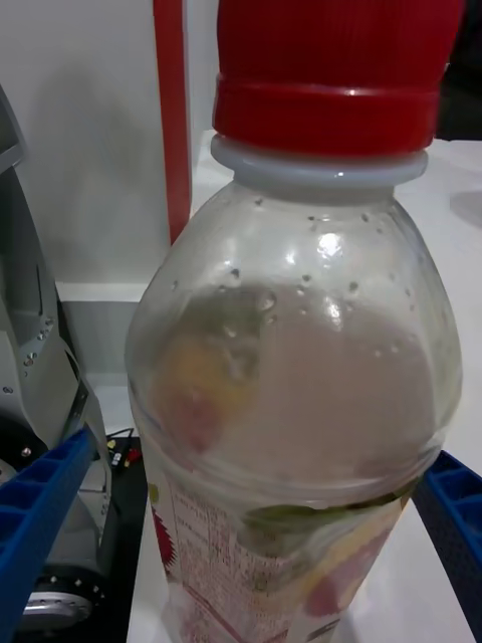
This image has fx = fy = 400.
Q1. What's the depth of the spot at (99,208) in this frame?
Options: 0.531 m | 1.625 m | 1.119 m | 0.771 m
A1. 1.119 m

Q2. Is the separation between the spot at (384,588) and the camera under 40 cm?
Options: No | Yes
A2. Yes

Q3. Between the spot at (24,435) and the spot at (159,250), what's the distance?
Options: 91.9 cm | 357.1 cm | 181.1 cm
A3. 91.9 cm

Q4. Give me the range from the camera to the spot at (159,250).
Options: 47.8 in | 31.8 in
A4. 47.8 in

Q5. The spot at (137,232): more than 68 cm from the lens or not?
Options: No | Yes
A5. Yes

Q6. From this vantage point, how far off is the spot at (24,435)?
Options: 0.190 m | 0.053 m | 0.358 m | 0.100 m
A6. 0.358 m

